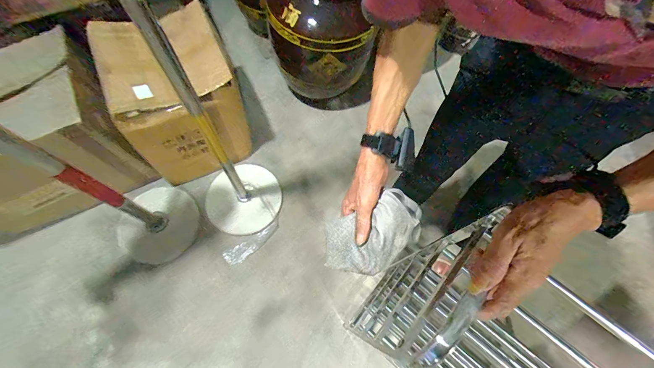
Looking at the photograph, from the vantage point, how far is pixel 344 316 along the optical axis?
1.02 metres

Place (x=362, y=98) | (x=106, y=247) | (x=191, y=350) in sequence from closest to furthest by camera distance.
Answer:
(x=191, y=350) < (x=106, y=247) < (x=362, y=98)

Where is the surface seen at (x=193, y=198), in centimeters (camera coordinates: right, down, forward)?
(-55.5, 6.0, 119.5)

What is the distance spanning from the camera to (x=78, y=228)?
1062 mm

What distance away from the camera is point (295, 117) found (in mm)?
1375

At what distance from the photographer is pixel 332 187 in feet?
3.85

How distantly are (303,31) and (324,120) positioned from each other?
1.366 ft

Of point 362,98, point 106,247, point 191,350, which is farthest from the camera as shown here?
point 362,98

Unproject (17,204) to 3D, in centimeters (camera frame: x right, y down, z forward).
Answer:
(-96.7, 6.5, 89.7)

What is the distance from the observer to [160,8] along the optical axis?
36.38 inches

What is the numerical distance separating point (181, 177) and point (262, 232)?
0.38 meters

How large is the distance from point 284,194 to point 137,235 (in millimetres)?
555

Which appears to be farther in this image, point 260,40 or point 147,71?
point 260,40

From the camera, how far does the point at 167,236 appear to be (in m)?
1.14

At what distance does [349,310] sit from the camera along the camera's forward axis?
102.7 cm

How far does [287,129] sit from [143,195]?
0.64m

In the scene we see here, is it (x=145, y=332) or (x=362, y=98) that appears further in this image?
(x=362, y=98)

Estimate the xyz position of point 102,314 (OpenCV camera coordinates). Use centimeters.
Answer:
(-78.6, 45.4, 100.3)

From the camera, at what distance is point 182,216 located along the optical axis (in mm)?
1171

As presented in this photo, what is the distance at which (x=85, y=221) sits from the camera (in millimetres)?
1083

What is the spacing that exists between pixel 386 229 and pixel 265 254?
0.76 metres

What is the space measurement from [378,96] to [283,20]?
70.5cm

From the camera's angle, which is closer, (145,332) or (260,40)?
(145,332)
